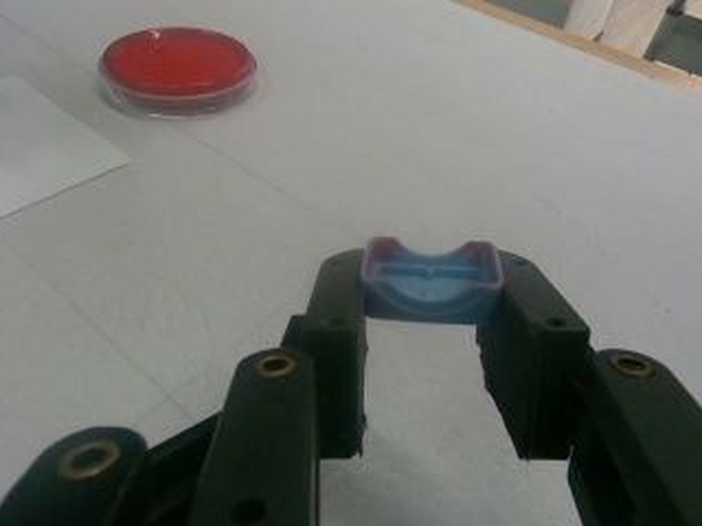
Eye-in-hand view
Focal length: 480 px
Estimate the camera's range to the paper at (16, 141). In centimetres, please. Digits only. 22.2
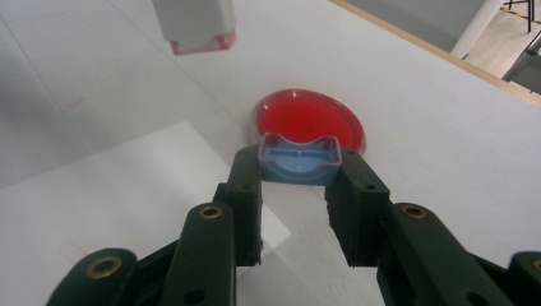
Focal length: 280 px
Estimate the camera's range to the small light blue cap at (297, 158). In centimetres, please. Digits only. 8.2
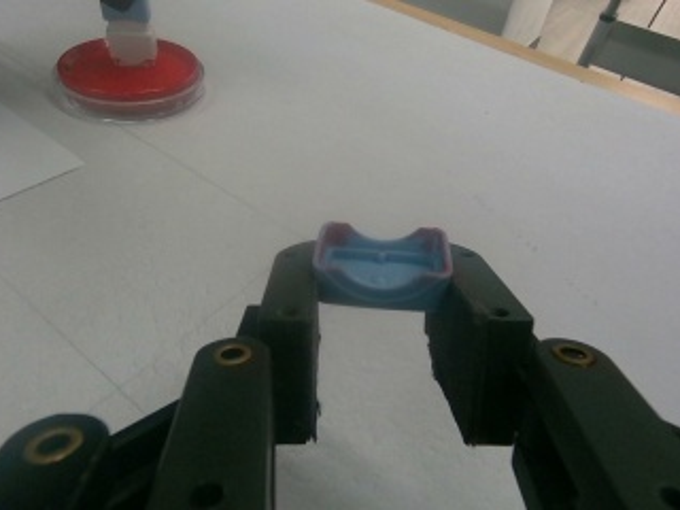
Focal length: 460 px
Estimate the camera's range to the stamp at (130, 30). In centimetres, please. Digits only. 23.9
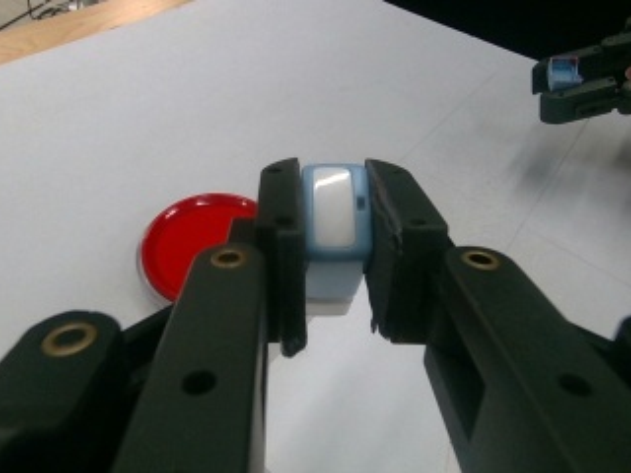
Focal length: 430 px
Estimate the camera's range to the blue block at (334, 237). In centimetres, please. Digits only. 9.8
